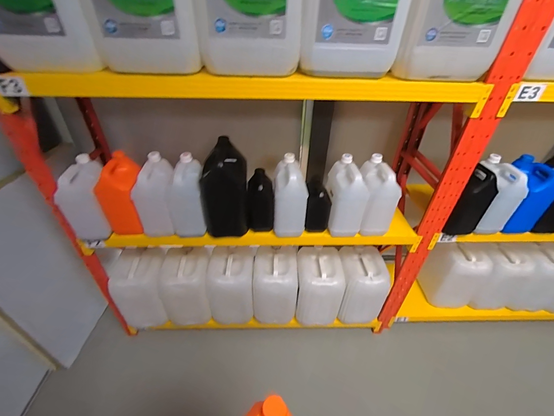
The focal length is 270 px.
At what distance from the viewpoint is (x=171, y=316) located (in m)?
1.486

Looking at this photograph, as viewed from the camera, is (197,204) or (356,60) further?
(197,204)

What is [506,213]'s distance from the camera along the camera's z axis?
3.603 feet

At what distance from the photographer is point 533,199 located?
1057 millimetres

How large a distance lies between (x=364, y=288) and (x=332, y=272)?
184 mm

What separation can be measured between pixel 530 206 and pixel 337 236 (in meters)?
0.773

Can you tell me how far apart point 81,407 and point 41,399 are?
0.610 feet

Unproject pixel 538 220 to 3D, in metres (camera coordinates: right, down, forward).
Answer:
(1.097, 0.053, 1.125)

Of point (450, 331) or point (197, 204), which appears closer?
point (197, 204)

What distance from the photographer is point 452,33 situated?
2.319 feet

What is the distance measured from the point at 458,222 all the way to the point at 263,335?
1.145m

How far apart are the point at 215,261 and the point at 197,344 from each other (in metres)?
0.575

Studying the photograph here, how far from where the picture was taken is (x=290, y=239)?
3.723ft

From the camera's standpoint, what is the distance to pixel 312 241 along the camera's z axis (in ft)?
3.784

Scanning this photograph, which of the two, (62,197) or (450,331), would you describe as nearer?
(62,197)

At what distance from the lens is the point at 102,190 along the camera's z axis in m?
0.964

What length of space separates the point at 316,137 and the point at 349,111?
0.877 feet

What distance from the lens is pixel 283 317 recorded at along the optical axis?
1453 mm

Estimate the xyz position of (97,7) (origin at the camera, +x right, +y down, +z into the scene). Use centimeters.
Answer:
(-42.6, -47.5, 63.7)

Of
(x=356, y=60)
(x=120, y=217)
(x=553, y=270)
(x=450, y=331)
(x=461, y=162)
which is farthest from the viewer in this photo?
(x=450, y=331)

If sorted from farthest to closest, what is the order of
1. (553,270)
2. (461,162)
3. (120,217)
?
(553,270) > (120,217) > (461,162)

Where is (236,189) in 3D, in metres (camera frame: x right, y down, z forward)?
(-0.150, -0.068, 0.993)

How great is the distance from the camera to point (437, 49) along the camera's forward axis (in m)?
0.730
